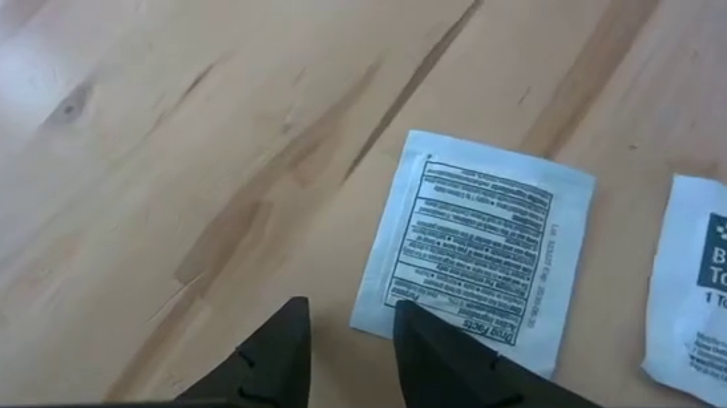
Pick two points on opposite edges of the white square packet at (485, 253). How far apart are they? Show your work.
Real size ~ 5.1 cm
Opposite edges: (379, 227), (574, 275)
Apparent size = sqrt((574 - 379)**2 + (275 - 227)**2) = 201 px
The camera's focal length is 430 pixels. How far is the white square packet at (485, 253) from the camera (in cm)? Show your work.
Depth = focal length * real size / apparent size = 430 * 5.1 / 201 = 10.9 cm
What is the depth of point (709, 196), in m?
0.11
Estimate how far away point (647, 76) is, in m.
0.12
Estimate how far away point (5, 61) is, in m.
0.14
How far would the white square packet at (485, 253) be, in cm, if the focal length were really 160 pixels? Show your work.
Depth = focal length * real size / apparent size = 160 * 5.1 / 201 = 4.1 cm
